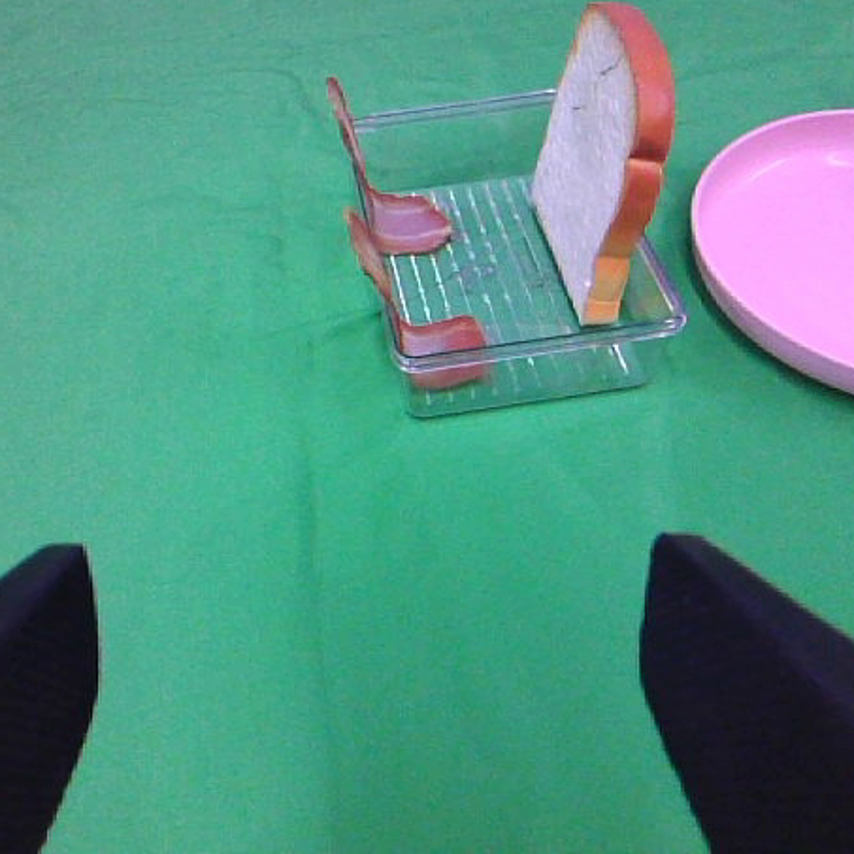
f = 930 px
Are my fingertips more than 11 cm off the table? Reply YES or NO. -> YES
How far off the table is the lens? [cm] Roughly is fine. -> About 35 cm
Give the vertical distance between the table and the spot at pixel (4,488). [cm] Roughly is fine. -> About 0 cm
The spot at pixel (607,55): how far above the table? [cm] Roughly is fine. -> About 13 cm
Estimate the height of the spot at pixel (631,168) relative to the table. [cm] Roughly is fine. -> About 11 cm
